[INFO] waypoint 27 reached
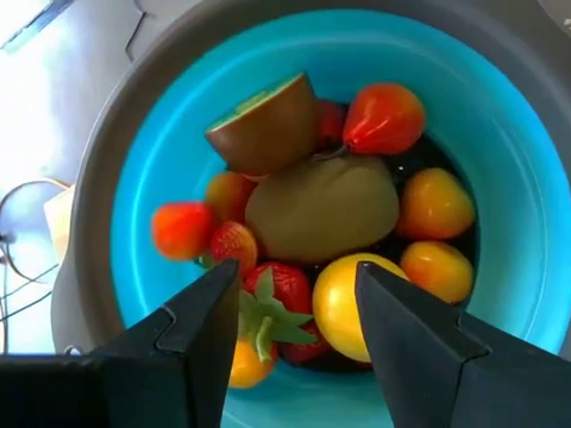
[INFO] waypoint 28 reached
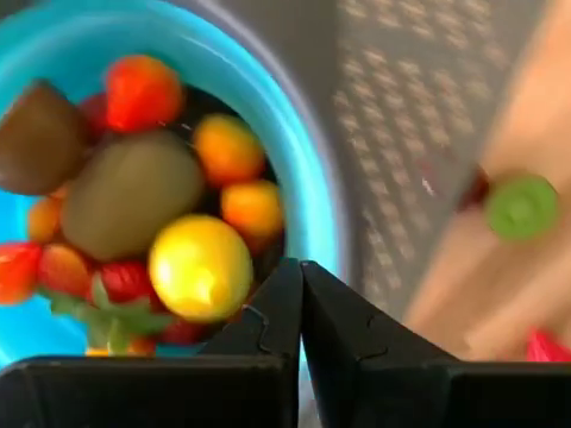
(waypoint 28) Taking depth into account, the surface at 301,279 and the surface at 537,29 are 6.3 in apart.
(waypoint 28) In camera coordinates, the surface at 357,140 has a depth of 7.2 in.
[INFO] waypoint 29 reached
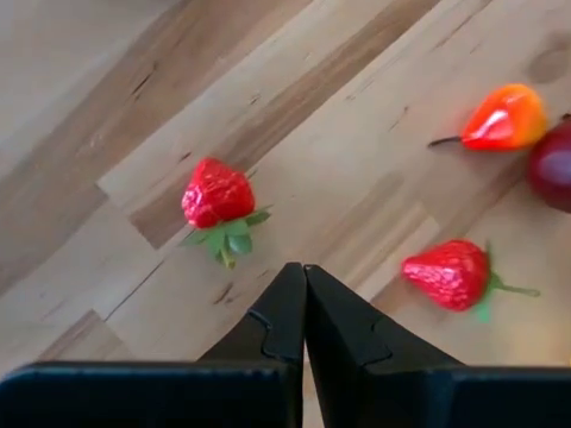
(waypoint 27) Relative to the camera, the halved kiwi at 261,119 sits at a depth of 5.8 in.
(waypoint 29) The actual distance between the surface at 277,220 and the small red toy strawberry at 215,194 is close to 1.6 in.
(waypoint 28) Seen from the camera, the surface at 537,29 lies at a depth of 6.6 in.
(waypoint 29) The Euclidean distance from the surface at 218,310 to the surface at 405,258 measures 3.8 in.
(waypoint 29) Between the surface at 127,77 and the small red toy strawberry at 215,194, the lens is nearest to the small red toy strawberry at 215,194.
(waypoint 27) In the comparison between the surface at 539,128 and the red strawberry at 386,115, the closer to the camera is the surface at 539,128.
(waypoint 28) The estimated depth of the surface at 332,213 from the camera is 4.8 in.
